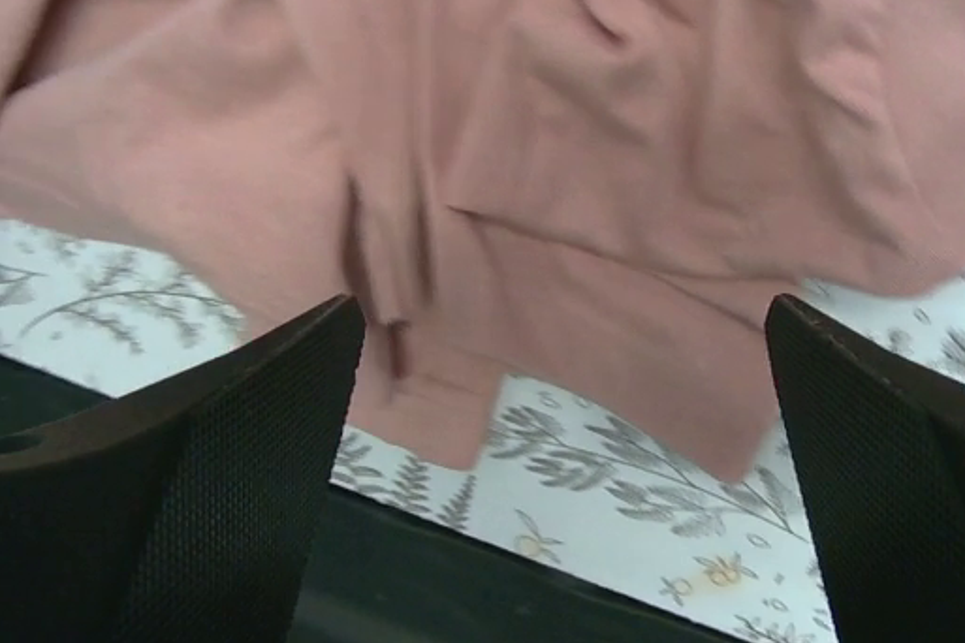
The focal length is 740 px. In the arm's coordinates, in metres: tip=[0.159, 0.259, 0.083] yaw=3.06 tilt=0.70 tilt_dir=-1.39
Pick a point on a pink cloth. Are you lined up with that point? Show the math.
Pink cloth: pixel (557, 59)
Going straight down, the gripper lands at: (616, 239)
Error right in the image ≈ -0.011 m
Error up in the image ≈ 0.051 m
Image right, in the arm's axes = (cos(yaw), sin(yaw)) = (cos(3.06), sin(3.06)) = (-0.997, 0.082)
Image up, in the arm's axes = (-sin(yaw), cos(yaw)) = (-0.082, -0.997)
Move = error right · image right + error up · image up = -0.011 · (-0.997, 0.082) + 0.051 · (-0.082, -0.997) = (0.007, -0.052) m
Goal = tip + move = (0.159, 0.259) + (0.007, -0.052) = (0.166, 0.207) m
Length of the move = √(0.007² + (-0.052)²) = 0.052 m
Lined up (within 0.02 m)? 0.052 ≥ 0.02, so no
